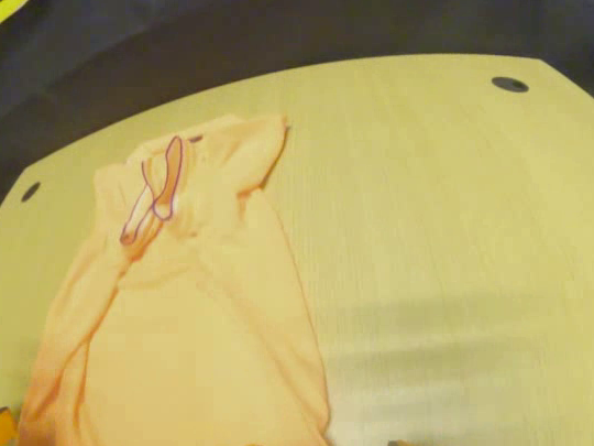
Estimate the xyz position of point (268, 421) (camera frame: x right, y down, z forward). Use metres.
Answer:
(-0.020, 0.138, 0.187)

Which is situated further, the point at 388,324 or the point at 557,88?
the point at 557,88

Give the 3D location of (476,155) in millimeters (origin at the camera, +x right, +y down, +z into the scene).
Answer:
(183, -89, 331)

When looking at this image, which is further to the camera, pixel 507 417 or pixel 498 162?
pixel 498 162

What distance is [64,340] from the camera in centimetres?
26.9

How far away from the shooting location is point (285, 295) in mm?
259

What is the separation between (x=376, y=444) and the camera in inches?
6.57

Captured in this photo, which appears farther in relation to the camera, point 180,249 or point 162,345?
point 180,249

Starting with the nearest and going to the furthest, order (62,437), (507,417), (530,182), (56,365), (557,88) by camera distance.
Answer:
(507,417) → (62,437) → (56,365) → (530,182) → (557,88)

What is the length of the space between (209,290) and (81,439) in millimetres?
186

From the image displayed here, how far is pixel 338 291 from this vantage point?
0.832 ft

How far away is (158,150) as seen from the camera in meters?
0.493

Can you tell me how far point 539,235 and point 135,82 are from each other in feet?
2.406

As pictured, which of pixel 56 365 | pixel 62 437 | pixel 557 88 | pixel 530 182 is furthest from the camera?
pixel 557 88

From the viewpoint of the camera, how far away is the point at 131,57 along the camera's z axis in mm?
576

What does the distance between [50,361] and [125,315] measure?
10.3cm

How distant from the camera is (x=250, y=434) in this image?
183 millimetres

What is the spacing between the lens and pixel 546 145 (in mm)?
325

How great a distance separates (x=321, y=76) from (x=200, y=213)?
14.63 inches

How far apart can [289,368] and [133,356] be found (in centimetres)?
13.4

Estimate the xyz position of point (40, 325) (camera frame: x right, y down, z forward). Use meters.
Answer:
(-0.300, 0.110, 0.312)

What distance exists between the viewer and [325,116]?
1.476 ft

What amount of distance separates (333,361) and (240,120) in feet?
1.311
